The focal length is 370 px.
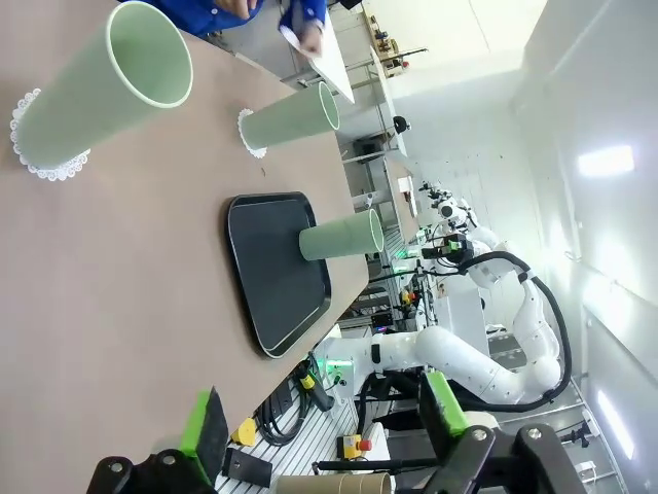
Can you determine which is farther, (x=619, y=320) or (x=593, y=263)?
(x=593, y=263)

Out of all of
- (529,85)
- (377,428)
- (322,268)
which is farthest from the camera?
(529,85)

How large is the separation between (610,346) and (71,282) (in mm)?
3674

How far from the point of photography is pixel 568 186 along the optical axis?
3128 mm

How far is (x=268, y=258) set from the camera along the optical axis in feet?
2.048

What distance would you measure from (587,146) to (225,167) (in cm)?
319.7

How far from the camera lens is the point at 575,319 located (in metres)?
3.397

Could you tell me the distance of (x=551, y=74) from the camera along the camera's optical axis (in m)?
2.856

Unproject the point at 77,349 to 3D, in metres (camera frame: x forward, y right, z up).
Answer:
(0.267, -0.214, -0.083)

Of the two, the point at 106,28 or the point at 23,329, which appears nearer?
the point at 106,28

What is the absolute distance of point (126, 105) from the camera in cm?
19.6

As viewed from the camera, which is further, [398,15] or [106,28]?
[398,15]

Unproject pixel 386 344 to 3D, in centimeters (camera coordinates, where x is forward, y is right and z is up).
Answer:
(105.0, 18.0, -26.2)

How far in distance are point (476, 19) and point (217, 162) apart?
492.0 cm

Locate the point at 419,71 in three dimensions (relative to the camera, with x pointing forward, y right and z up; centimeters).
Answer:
(394.9, 113.4, 215.2)

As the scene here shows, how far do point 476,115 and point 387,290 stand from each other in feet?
10.523

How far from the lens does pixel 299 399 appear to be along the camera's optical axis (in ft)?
3.016

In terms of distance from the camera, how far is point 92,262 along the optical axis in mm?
301

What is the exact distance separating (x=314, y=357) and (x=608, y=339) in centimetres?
302.9

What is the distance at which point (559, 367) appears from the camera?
0.838m

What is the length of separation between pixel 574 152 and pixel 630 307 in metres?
1.502

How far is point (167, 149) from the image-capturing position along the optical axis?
0.427 m

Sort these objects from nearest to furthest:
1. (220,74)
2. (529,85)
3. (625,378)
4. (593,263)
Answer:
(220,74) → (625,378) → (593,263) → (529,85)
